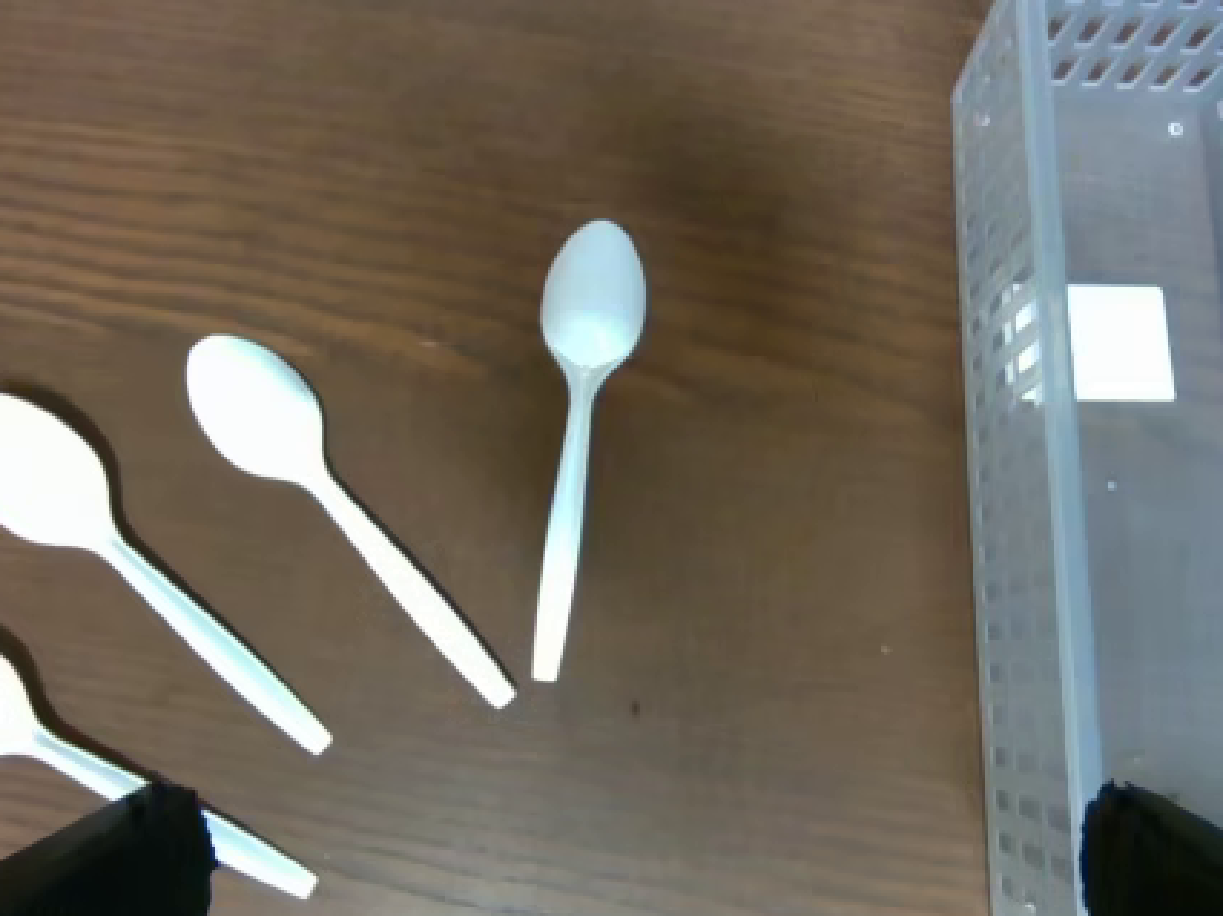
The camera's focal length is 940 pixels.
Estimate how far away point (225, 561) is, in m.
0.317
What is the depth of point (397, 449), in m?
0.328
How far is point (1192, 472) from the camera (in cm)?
33.9
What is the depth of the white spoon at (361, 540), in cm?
33.3
